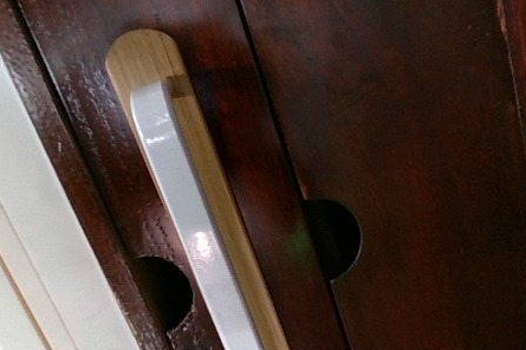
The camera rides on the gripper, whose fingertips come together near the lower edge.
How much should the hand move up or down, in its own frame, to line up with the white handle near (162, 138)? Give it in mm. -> up: 71 millimetres
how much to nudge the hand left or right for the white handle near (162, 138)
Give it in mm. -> left: 18 millimetres
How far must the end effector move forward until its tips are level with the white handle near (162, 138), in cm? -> about 0.8 centimetres
